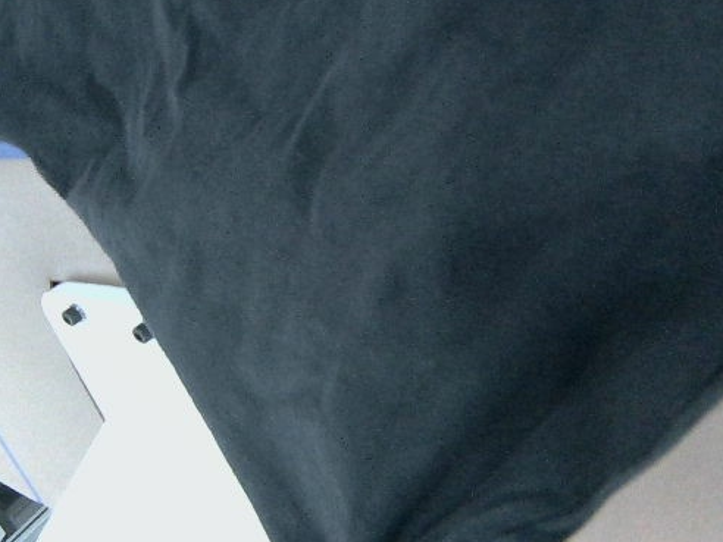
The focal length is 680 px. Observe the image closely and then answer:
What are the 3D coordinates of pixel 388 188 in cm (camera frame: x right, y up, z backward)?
(0.8, 2.4, -19.8)

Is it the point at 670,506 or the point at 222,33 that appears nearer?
the point at 222,33

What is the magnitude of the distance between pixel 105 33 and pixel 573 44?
16.4 centimetres

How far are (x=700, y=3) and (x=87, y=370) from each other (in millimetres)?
364

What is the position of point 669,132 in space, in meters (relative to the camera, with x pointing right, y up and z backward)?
(0.074, 0.033, -0.166)

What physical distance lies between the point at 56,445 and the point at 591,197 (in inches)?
20.36

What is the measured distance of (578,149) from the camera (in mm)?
175

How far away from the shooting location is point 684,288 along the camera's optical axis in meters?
0.181

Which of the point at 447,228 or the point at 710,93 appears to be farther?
the point at 447,228

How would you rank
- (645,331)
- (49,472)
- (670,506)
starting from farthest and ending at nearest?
(49,472) > (670,506) > (645,331)

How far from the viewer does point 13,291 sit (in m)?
0.429

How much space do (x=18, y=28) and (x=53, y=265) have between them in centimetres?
15.6

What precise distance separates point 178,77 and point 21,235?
211 millimetres

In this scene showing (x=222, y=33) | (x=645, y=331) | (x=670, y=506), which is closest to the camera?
(x=645, y=331)

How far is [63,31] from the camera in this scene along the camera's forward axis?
0.249 meters

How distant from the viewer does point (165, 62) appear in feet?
0.737

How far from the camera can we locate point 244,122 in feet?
0.709

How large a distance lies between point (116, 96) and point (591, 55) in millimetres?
167

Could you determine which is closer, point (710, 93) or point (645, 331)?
point (710, 93)

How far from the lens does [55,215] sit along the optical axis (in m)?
0.346

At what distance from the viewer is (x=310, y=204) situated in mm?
215

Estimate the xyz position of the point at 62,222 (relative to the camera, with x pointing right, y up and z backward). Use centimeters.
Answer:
(-15.6, 2.5, -34.7)

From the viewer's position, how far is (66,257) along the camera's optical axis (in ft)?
1.200
